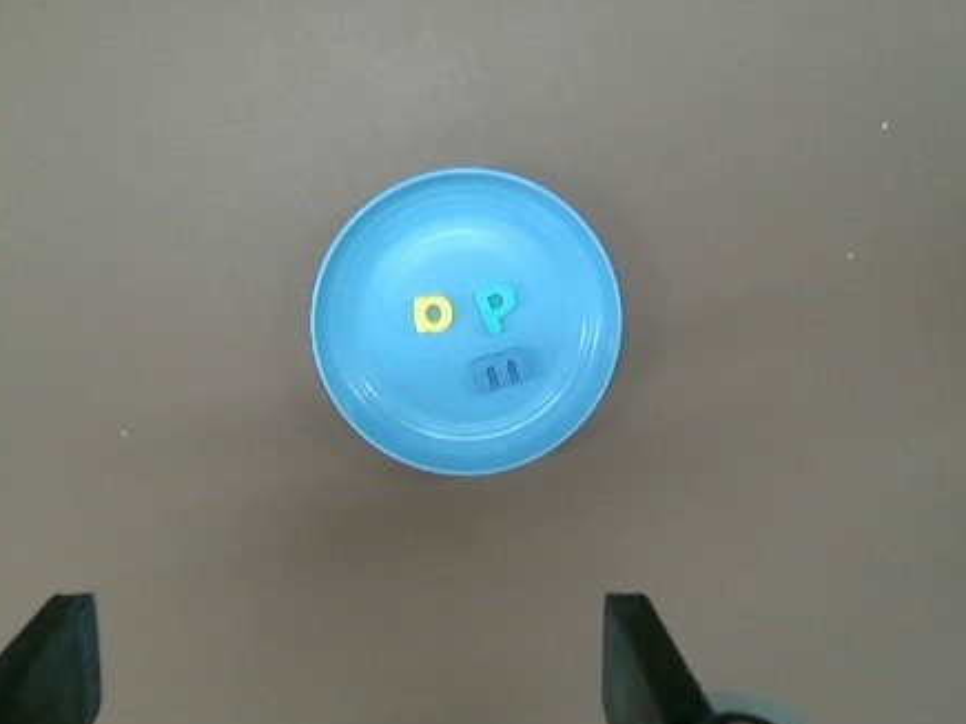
width (the blue plate at pixel <468, 302>): 19.7 cm
